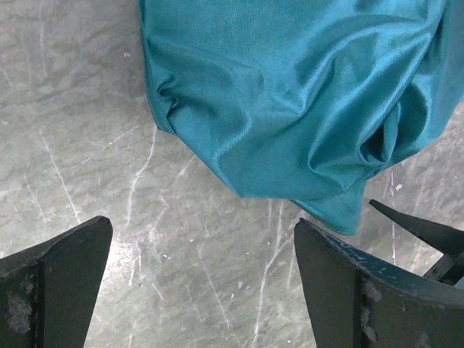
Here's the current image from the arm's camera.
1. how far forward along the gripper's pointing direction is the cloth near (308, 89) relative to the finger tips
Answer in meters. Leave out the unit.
0.146
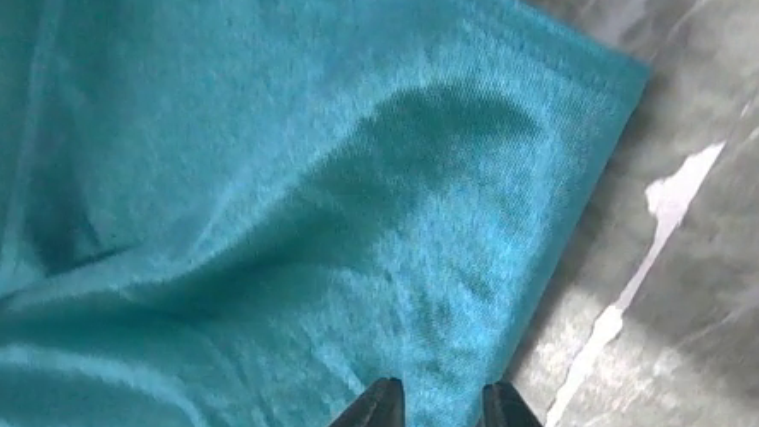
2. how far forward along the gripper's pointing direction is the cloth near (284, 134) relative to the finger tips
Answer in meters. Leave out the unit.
0.084
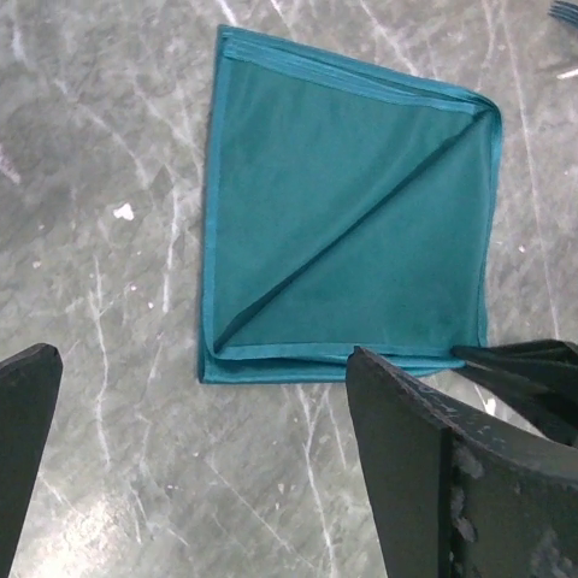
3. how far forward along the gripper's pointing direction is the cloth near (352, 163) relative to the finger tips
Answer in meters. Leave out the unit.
0.250
